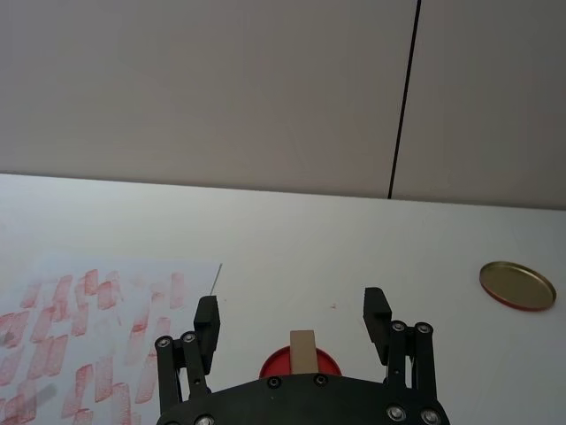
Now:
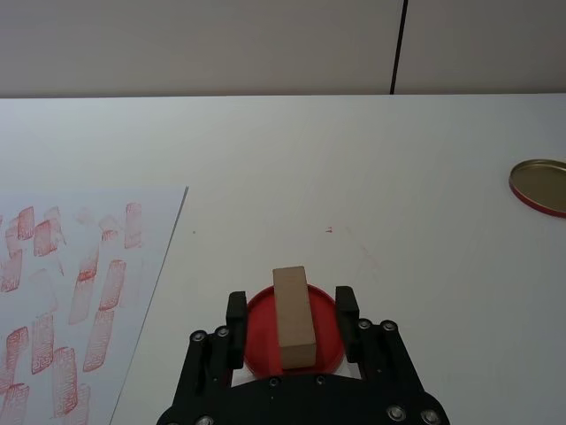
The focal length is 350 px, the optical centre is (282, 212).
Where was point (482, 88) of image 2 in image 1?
[461, 199]
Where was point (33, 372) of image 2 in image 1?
[96, 400]
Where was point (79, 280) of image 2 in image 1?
[133, 331]
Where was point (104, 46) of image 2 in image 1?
[165, 147]
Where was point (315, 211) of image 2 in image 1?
[323, 290]
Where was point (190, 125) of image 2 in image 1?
[226, 212]
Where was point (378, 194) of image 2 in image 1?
[374, 280]
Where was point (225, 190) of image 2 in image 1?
[252, 268]
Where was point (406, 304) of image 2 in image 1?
hidden
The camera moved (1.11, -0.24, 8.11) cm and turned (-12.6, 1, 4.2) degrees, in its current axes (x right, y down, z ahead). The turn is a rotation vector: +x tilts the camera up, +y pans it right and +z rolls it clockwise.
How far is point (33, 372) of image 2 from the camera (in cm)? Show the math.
In image 1: (96, 400)
Lens distortion: small
Without the rotation = (96, 400) rotated by (12.6, -1, -4.2) degrees = (116, 323)
Disparity in x = 116 - 33 = 83 px
Pixels from centre = 116 - 282 = -166 px
Depth = (focal length * move right - pixels from centre * move ahead) / disparity = (350 * 1.11 - (-166) * 8.11) / 83 = (388.5 - (-1346.26)) / 83 = 1734.76 / 83 = 20.9 cm
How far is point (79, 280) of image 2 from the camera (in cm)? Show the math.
In image 1: (133, 331)
Lens distortion: small
Without the rotation = (133, 331) rotated by (12.6, -1, -4.2) degrees = (140, 261)
Disparity in x = 140 - 79 = 61 px
Pixels from centre = 140 - 282 = -142 px
Depth = (focal length * move right - pixels from centre * move ahead) / disparity = (350 * 1.11 - (-142) * 8.11) / 61 = (388.5 - (-1151.62)) / 61 = 1540.12 / 61 = 25.2 cm
